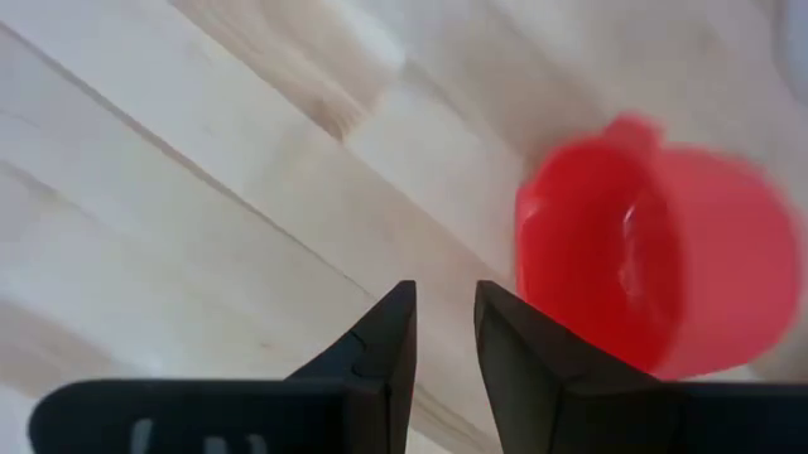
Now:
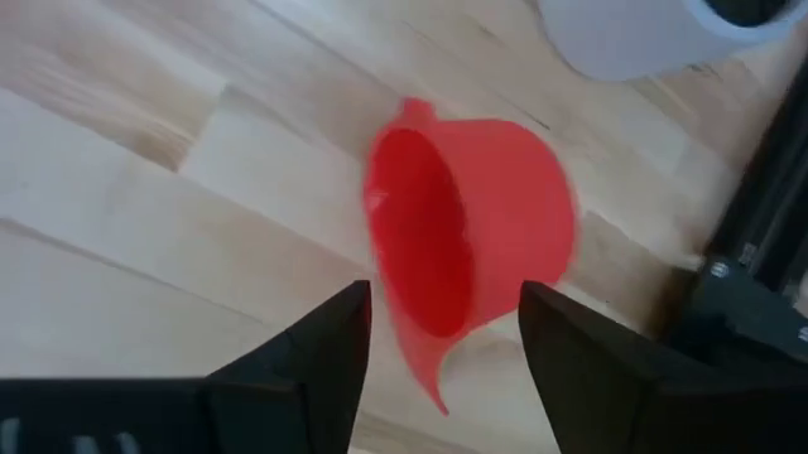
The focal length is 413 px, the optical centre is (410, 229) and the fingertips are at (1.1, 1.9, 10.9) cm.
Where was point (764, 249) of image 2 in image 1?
out of view
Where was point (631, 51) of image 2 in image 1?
out of view
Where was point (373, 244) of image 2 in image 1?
[517, 257]
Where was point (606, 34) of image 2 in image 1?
out of view
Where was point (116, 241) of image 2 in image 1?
[279, 201]
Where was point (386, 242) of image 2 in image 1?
[532, 258]
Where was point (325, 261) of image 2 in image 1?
[463, 261]
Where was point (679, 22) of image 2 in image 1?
out of view
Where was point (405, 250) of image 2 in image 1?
[554, 271]
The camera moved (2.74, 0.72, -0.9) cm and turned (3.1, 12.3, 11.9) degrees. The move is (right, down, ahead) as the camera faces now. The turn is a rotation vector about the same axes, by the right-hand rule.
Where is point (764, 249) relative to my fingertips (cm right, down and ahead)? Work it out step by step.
In image 1: out of view, so can't triangulate
Depth ≈ 26.1 cm
Right of the camera ≈ 22.7 cm
Down from the camera ≈ 1.2 cm
Offset = (right, down, depth) − fingertips = (22.7, 1.2, 26.1) − (1.1, 1.9, 10.9) = (21.6, -0.7, 15.2) cm
Would the fingertips close on that exact spot? no
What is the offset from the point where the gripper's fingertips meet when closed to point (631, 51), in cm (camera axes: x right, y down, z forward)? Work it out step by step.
In image 1: out of view, so can't triangulate
Depth ≈ 18.7 cm
Right of the camera ≈ 10.1 cm
Down from the camera ≈ -8.2 cm
Offset = (right, down, depth) − fingertips = (10.1, -8.2, 18.7) − (1.1, 1.9, 10.9) = (9.0, -10.1, 7.8) cm
Would the fingertips close on that exact spot? no
